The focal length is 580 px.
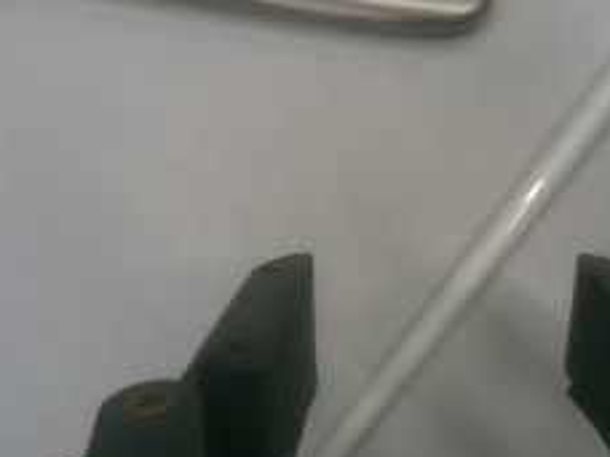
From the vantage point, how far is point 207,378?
68 millimetres

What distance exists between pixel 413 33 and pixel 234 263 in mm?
65

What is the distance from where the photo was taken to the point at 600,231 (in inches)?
4.65

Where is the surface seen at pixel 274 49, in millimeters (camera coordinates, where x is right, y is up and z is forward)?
(-6, 40, 136)

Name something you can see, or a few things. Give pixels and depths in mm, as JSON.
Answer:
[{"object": "white chopstick", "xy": [520, 223], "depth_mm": 121}]

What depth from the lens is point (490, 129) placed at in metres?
0.125

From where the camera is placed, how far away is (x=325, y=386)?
12.2 cm

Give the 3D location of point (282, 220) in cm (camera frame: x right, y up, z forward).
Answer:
(-0.5, 0.2, 12.9)

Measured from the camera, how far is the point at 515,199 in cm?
12.2

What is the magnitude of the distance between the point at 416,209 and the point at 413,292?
1.8cm

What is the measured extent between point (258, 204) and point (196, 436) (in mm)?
76

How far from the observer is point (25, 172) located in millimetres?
140

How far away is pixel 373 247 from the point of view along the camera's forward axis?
0.125 meters

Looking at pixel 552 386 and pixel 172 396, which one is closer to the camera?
pixel 172 396

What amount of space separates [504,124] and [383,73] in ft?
0.096

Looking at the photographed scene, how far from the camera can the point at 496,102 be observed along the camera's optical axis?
12.6cm

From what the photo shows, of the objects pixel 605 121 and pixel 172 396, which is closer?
pixel 172 396
